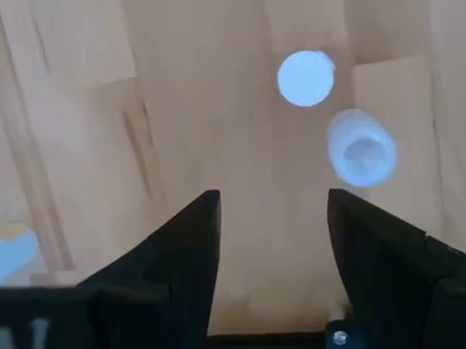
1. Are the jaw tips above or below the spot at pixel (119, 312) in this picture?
above
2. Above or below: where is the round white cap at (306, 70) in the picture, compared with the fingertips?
above
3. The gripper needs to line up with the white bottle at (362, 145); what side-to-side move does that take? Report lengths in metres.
right by 0.04 m
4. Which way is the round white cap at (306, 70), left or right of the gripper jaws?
right
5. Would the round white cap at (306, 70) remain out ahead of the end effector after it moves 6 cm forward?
yes
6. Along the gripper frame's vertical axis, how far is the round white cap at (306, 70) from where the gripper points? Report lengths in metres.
up by 0.03 m
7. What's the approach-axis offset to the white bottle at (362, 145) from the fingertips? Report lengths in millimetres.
around 67 mm
